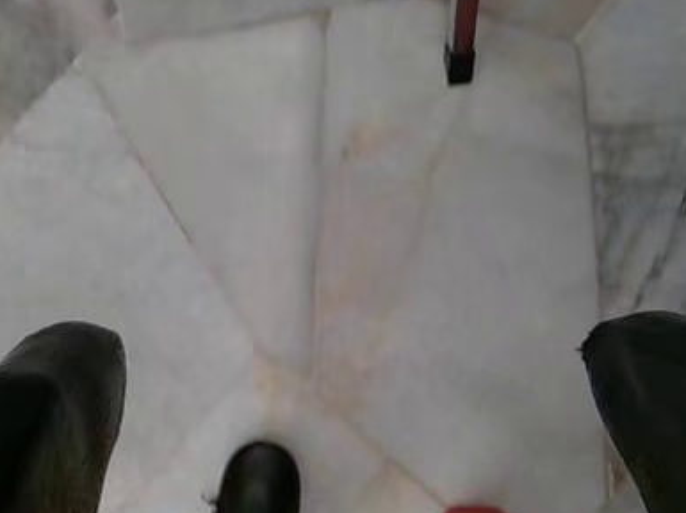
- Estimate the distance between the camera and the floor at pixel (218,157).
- Roughly 67.7 cm from the viewpoint.
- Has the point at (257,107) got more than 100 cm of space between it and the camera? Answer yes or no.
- No
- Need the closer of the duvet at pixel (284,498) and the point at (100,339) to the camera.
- I don't see the duvet anywhere in the frame.
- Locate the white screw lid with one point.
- I can't find the white screw lid in this picture.
